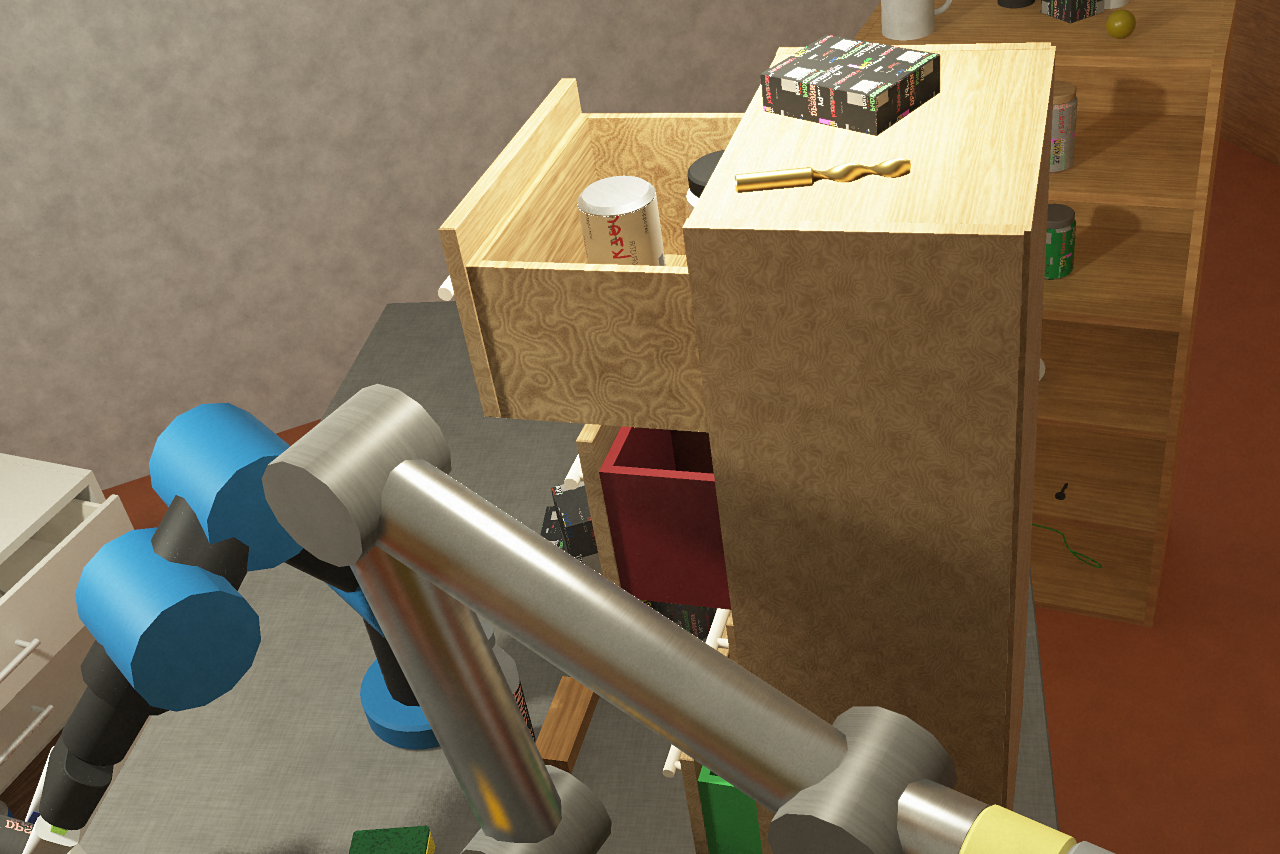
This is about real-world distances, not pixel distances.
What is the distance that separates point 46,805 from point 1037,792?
33.86 inches

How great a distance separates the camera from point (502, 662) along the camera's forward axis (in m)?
1.266

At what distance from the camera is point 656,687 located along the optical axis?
2.655ft

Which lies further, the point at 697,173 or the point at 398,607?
the point at 697,173

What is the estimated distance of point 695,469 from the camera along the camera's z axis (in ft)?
3.414

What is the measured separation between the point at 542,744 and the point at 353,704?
9.28 inches

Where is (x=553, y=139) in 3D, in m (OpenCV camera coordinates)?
(-0.064, -0.213, 1.000)

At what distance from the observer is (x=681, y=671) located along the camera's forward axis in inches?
31.89

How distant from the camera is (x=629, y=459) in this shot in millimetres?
986

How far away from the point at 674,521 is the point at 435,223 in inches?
101.99

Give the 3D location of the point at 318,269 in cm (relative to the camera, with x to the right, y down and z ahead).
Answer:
(-80.3, -39.3, 336.5)

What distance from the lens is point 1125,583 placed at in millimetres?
2688

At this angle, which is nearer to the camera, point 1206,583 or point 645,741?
point 645,741

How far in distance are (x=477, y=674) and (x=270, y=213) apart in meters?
2.526

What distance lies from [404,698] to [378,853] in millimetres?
176

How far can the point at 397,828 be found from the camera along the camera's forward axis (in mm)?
1258

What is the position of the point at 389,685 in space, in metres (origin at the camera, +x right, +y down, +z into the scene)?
(-0.255, 0.263, 1.373)

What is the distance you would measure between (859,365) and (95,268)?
2755 millimetres

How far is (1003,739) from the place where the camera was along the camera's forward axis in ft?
3.166

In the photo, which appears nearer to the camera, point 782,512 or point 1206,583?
point 782,512

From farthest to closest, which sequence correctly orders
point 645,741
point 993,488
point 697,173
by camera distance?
point 645,741 > point 697,173 > point 993,488

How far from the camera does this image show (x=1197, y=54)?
1.964m

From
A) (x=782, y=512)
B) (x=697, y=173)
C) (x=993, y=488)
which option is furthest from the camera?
(x=697, y=173)
